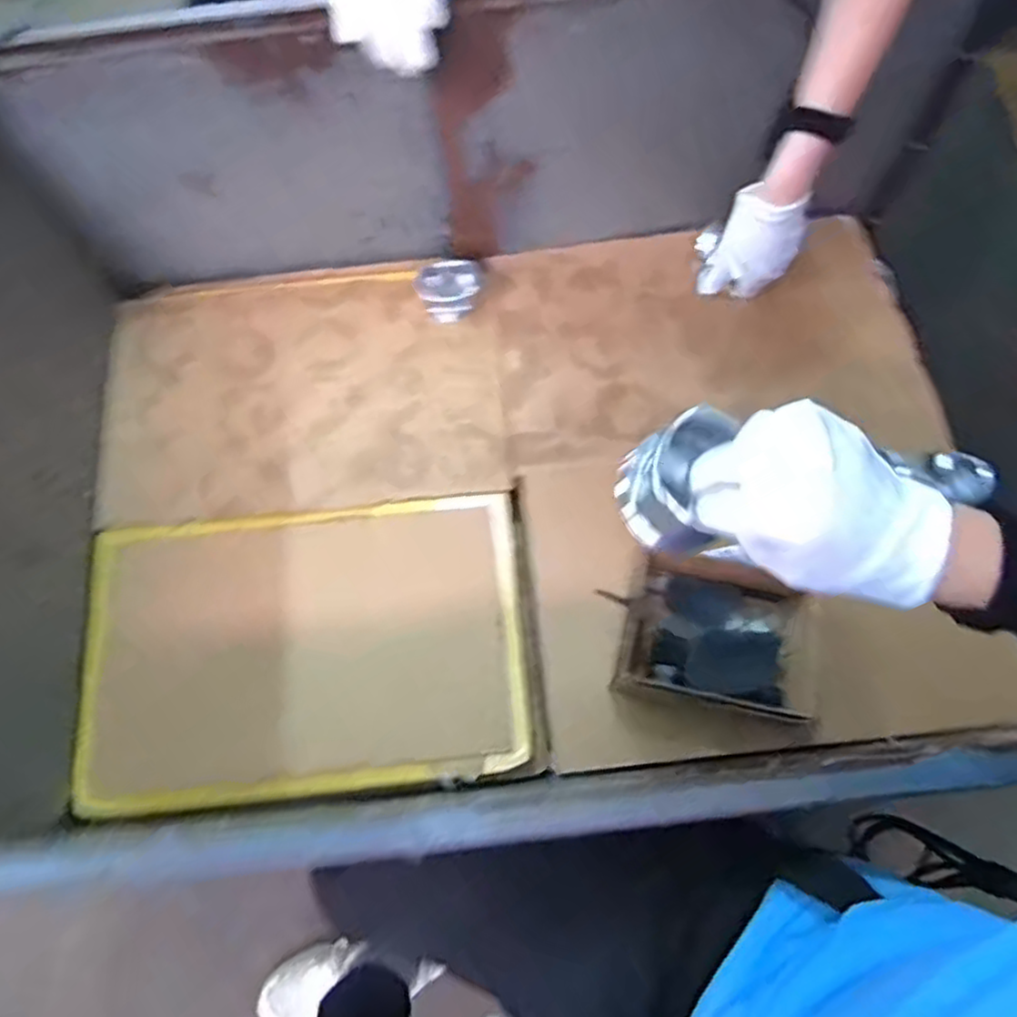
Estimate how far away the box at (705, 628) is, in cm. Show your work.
Edge pixels: (595, 593), (813, 631)
Real size ≈ 23.4 cm
Size in the image = sqrt((813 - 595)^2 + (631 - 593)^2) = 221 px
Focal length ≈ 710 px
Distance from the camera = focal length * real size / size in the image = 710 * 23.4 / 221 = 75.2 cm
